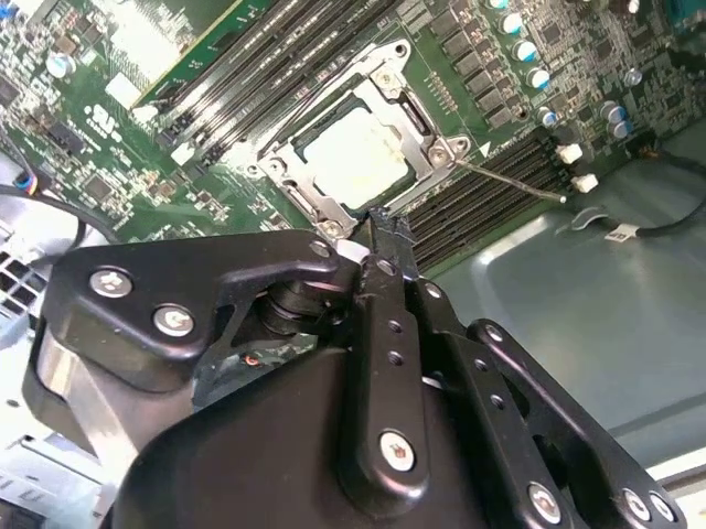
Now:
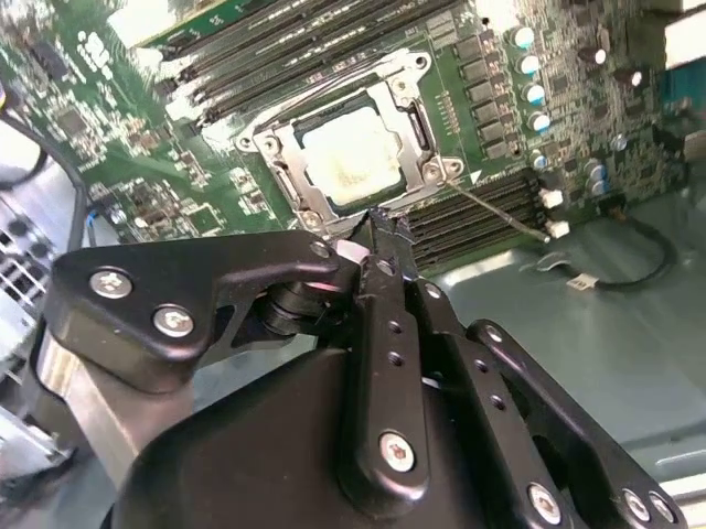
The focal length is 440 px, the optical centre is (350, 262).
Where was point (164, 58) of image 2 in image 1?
[160, 111]
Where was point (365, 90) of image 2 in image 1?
[352, 92]
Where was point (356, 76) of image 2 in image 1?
[340, 81]
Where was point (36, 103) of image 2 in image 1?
[65, 178]
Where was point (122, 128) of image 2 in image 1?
[141, 183]
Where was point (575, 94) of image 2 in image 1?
[570, 39]
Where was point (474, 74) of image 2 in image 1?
[457, 47]
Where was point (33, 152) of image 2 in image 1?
[73, 224]
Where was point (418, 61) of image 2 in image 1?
[398, 49]
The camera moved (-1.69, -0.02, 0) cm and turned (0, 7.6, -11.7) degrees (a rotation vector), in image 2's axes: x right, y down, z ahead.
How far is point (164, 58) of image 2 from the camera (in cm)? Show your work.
Same point in image 1: (160, 111)
Lens distortion: small
With the camera's turn undone = (160, 111) rotated by (0, -7.6, 11.7) degrees = (125, 57)
Shift in x = 125 − 164 = -39 px
Pixels from centre = 125 − 350 = -225 px
Depth = (focal length × move right − pixels from centre × move ahead) / shift = (440 × (-1.69) − (-225) × 0) / (-39) = (-743.6 − 0) / (-39) = -743.6 / (-39) = 19.1 cm
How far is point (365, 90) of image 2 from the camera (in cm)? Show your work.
Same point in image 1: (352, 92)
Lens distortion: small
With the camera's turn undone = (352, 92) rotated by (0, -7.6, 11.7) degrees = (328, 89)
Shift in x = 328 − 365 = -37 px
Pixels from centre = 328 − 350 = -22 px
Depth = (focal length × move right − pixels from centre × move ahead) / shift = (440 × (-1.69) − (-22) × 0) / (-37) = (-743.6 − 0) / (-37) = -743.6 / (-37) = 20.1 cm
